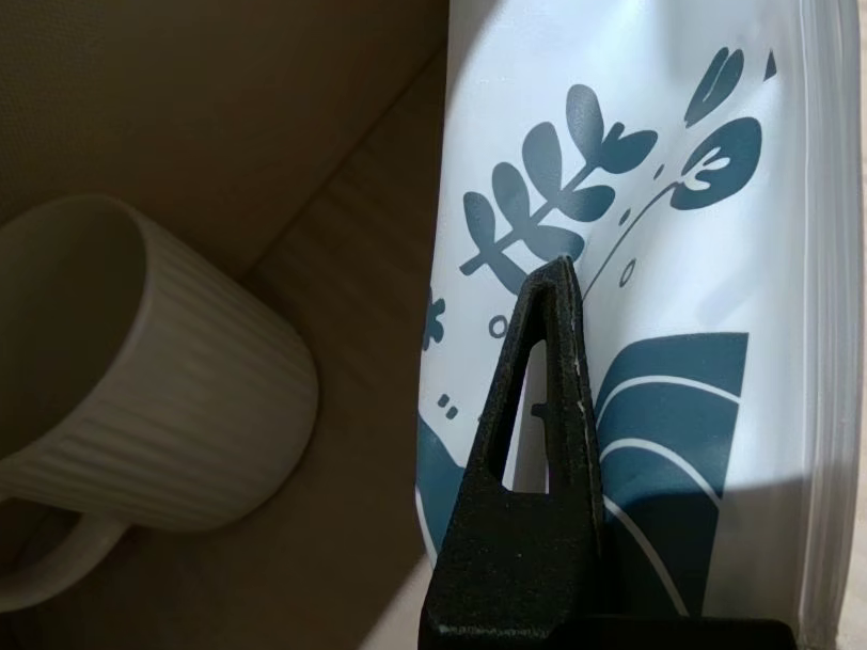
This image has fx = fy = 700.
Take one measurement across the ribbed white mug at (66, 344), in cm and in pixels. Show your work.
Physical span: about 10.5 cm
Opposite edges: (14, 220), (143, 525)
Span in the image = sqrt((143 - 14)^2 + (525 - 220)^2) = 331 px
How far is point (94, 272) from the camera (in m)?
0.232
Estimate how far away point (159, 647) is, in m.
0.242
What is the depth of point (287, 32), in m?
0.270
